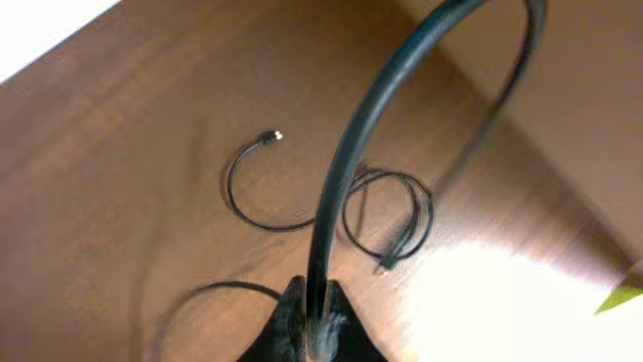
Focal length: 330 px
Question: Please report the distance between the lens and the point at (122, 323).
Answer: Estimated at 42.1 centimeters.

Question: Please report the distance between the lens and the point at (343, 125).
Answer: Estimated at 47.4 centimeters.

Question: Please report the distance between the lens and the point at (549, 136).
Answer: Estimated at 45.7 centimeters.

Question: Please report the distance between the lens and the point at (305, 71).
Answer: Estimated at 48.1 centimeters.

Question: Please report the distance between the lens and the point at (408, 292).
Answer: Estimated at 45.2 centimeters.

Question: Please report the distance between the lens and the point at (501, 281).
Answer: Estimated at 46.4 centimeters.

